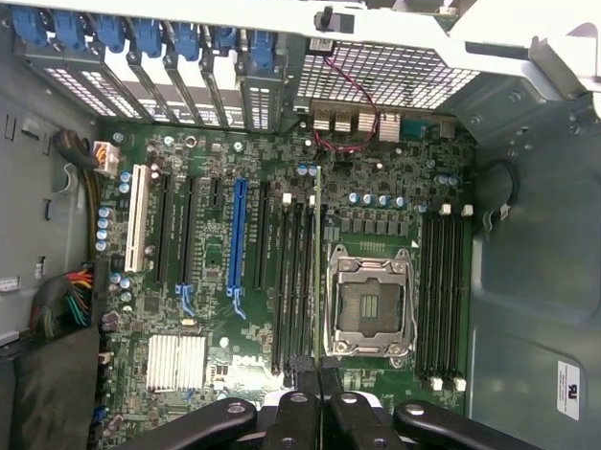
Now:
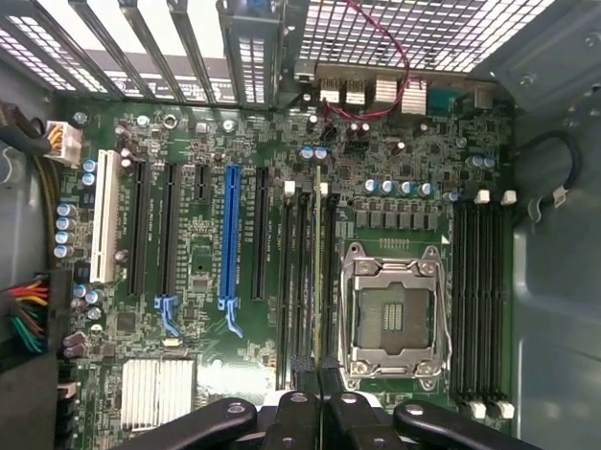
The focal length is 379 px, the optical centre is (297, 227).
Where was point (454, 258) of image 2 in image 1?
[422, 259]
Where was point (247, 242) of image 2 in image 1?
[251, 242]
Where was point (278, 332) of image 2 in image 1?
[275, 316]
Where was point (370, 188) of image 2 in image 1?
[353, 200]
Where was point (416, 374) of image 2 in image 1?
[387, 354]
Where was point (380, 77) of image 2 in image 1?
[362, 110]
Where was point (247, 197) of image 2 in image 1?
[252, 205]
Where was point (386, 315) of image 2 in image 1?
[364, 305]
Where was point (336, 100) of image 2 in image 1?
[327, 127]
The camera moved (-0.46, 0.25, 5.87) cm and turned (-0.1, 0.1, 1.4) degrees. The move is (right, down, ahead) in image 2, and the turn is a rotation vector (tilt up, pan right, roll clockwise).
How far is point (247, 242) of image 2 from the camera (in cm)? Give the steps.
In image 1: (251, 242)
Lens distortion: small
With the camera's turn undone = (251, 242) rotated by (0.1, -0.1, -1.4) degrees = (251, 242)
Shift in x = 251 − 247 = 4 px, too small to triangulate
Depth ≈ 26.3 cm
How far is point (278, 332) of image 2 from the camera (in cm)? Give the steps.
In image 1: (275, 316)
Lens distortion: small
With the camera's turn undone = (275, 316) rotated by (0.1, -0.1, -1.4) degrees = (277, 316)
Shift in y = 316 − 332 = -16 px
Pixels from centre = 316 − 227 = 89 px
Depth = (focal length × move down − pixels from centre × move ahead) ÷ shift = (379 × 0.25 − 89 × 5.87) ÷ (-16) = (94.75 − 522.43) ÷ (-16) = -427.68 ÷ (-16) = 26.7 cm
